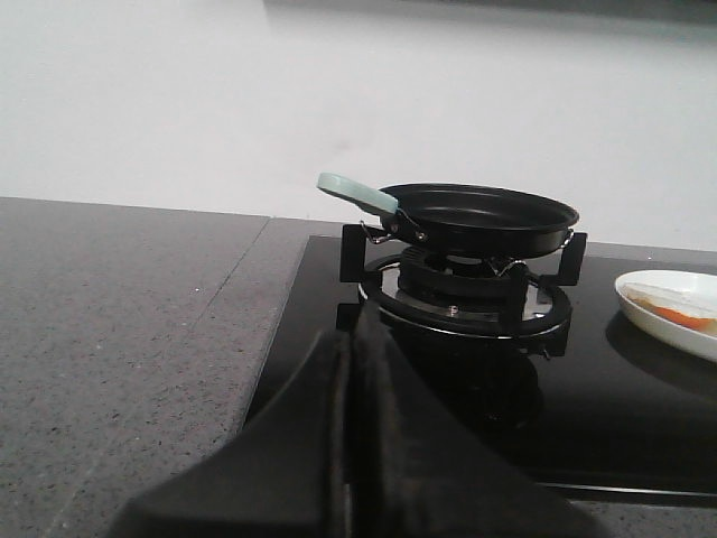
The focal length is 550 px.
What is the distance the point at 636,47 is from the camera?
27.02 inches

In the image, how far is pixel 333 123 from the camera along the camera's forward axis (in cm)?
70.8

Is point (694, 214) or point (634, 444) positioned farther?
point (694, 214)

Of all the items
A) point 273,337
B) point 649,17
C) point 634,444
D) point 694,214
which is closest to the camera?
point 634,444

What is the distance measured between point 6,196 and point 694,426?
0.800 meters

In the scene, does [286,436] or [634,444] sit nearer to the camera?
[286,436]

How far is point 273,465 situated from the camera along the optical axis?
6.6cm

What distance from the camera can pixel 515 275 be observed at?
39.4 cm

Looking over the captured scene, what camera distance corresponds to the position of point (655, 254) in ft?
2.327

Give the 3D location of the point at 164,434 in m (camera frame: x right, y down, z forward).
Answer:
(-0.097, 0.095, 0.276)

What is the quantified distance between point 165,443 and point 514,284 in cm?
25.2

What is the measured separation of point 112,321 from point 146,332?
3.2cm

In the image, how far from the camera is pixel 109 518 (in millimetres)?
221

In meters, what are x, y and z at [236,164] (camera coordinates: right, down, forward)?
(-0.161, -0.105, 0.722)

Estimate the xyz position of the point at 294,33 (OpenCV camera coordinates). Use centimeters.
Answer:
(-8.0, -25.7, 67.3)

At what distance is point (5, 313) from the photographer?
401mm

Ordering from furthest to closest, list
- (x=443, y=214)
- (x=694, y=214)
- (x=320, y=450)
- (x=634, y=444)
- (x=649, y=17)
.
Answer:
(x=694, y=214) → (x=649, y=17) → (x=443, y=214) → (x=634, y=444) → (x=320, y=450)

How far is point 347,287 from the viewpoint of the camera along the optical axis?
1.601 feet

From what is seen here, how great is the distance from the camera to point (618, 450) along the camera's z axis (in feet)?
0.936

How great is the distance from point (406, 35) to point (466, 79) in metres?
0.093

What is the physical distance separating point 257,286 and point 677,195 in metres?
0.583

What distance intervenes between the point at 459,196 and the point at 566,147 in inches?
10.55

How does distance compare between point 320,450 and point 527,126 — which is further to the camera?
point 527,126
